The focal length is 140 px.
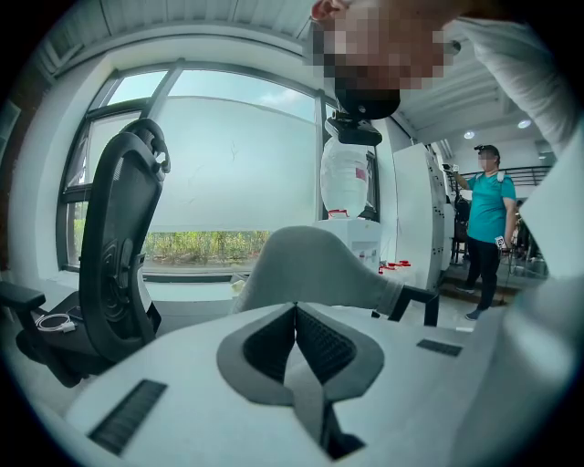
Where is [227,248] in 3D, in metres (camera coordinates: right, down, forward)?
(-0.536, 0.123, 1.086)

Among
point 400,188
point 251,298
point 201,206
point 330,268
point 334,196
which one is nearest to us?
point 251,298

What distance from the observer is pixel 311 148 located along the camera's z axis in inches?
50.13

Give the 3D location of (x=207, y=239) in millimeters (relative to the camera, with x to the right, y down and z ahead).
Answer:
(-683, 45, 1014)

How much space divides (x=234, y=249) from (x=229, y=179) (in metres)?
0.578

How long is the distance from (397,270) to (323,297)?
1169mm

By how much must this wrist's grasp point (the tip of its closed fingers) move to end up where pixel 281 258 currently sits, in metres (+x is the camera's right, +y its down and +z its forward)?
(-0.035, 0.012, 0.250)

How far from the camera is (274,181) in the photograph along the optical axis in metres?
1.140

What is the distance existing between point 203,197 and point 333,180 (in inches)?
36.18

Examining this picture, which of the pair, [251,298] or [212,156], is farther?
[212,156]

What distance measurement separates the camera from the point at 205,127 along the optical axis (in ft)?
2.828

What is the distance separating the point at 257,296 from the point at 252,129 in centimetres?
133.4

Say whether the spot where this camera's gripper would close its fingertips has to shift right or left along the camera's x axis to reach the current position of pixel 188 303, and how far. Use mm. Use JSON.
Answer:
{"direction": "left", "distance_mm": 577}

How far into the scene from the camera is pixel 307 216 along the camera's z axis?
129.6 centimetres

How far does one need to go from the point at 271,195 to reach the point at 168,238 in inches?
36.39

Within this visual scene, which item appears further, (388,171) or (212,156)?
(388,171)

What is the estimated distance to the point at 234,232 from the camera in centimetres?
110.1

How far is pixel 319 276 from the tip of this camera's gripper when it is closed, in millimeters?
304

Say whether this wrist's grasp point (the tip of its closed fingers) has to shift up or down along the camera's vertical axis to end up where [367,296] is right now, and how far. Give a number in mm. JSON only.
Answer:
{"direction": "down", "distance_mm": 152}

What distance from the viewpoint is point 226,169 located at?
0.973 meters

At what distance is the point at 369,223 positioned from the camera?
0.629m

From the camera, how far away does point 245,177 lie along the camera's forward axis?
1.040m

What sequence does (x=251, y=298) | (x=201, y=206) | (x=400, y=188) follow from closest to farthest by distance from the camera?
(x=251, y=298) → (x=201, y=206) → (x=400, y=188)

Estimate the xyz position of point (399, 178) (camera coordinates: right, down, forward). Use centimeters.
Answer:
(130.2, -67.6, 134.9)

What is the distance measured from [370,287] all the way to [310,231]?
0.267 metres

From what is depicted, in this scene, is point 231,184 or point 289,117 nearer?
point 231,184

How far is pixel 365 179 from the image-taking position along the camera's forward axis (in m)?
0.662
